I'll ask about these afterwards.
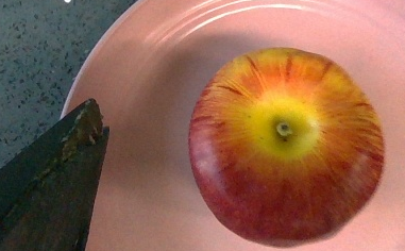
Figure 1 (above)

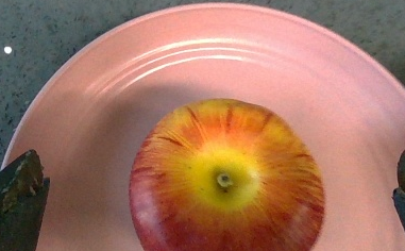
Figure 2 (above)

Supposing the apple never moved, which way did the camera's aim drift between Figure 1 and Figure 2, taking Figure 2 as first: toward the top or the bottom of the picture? The bottom
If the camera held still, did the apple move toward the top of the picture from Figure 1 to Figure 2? No
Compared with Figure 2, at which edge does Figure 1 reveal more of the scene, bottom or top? Bottom
